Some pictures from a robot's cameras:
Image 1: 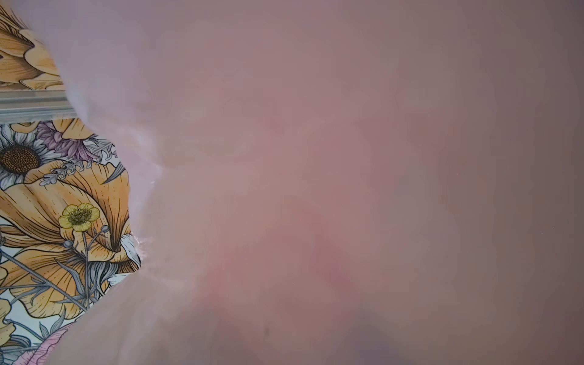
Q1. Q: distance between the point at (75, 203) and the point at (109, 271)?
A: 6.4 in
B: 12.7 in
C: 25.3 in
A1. A

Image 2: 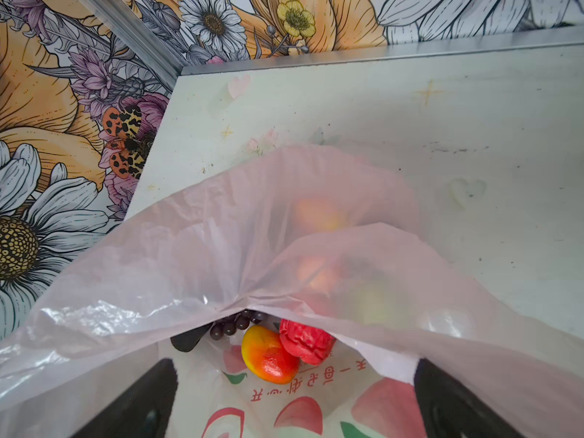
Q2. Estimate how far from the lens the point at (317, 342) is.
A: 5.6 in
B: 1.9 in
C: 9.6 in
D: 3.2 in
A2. C

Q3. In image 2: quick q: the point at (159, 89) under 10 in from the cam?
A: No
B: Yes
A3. A

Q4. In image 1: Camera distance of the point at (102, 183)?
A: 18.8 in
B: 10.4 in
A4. A

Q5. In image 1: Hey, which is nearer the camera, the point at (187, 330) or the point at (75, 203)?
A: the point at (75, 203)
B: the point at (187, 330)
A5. B

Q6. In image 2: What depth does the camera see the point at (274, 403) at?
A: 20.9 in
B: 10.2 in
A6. B

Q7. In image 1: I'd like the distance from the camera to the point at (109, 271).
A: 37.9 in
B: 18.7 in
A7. B

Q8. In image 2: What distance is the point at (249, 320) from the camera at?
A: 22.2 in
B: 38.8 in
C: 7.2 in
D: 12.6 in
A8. D

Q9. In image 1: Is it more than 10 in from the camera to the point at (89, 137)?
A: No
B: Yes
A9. B

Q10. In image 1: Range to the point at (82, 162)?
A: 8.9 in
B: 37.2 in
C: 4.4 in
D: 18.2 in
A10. D

